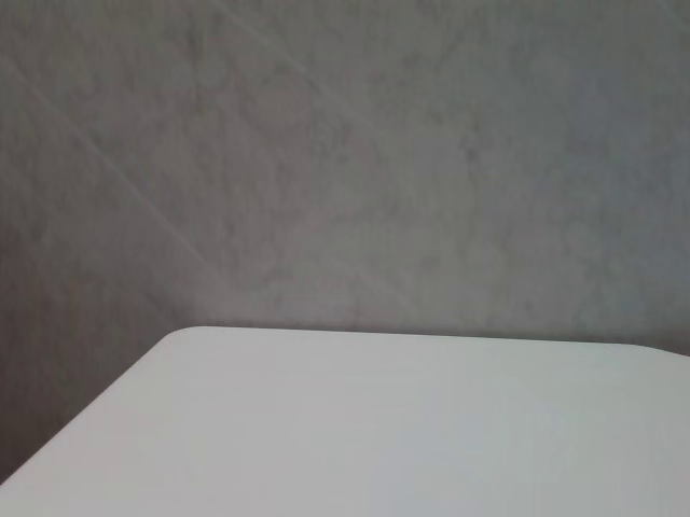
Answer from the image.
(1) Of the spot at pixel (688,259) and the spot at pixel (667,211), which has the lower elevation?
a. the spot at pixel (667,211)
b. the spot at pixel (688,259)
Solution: b
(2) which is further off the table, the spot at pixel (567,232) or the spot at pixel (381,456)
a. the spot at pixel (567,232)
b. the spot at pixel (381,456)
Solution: a
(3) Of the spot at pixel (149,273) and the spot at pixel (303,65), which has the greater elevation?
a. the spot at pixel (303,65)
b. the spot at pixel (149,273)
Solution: a
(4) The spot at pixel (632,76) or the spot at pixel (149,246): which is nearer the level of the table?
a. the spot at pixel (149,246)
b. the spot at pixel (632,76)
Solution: a
